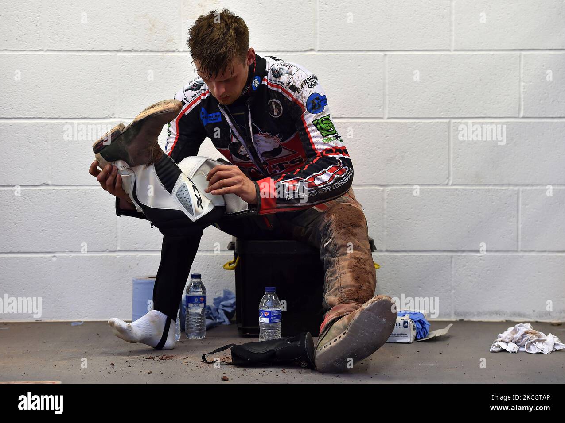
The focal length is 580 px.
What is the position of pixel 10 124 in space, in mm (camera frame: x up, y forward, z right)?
(383, 2538, -1191)

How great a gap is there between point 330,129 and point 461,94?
2.92ft

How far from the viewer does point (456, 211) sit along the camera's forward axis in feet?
8.33

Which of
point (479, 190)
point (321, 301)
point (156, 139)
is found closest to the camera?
point (156, 139)

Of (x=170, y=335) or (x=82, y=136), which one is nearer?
(x=170, y=335)

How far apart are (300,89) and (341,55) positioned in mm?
648

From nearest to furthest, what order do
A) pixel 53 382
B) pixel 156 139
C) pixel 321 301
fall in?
pixel 53 382 → pixel 156 139 → pixel 321 301

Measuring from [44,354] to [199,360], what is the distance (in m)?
0.55

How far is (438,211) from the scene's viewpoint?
2.54 meters

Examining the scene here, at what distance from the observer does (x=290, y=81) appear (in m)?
1.99

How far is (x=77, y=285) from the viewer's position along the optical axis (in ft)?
8.40

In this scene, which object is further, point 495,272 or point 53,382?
point 495,272

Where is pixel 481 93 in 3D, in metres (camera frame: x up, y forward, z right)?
(0.52, 2.53, 0.87)

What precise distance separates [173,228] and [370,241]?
2.49 feet

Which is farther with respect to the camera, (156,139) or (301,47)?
(301,47)

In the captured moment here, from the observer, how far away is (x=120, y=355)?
1.89 m

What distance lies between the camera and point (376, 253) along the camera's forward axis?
8.38 feet

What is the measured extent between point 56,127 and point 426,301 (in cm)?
179

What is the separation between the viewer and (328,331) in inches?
64.5

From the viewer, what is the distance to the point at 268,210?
1.88 metres

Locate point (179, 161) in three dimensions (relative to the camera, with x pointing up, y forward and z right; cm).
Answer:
(18, 215, -38)

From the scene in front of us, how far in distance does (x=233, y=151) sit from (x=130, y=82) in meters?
0.71

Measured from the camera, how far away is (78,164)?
101 inches
